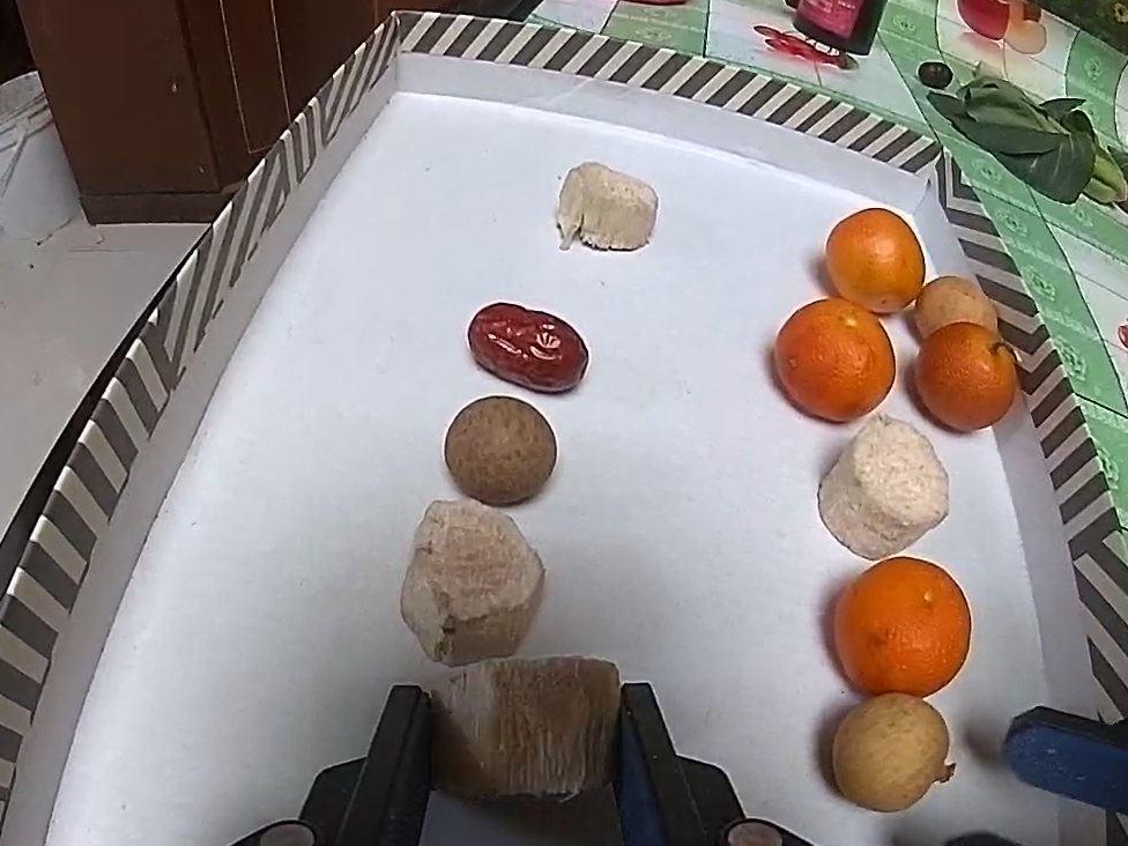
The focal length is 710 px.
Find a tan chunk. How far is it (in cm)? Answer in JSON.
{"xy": [528, 727], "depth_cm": 10.4}
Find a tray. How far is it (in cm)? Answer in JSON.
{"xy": [370, 112], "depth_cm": 22.0}
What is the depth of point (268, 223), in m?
0.166
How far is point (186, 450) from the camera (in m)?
0.150
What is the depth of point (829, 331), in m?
0.161
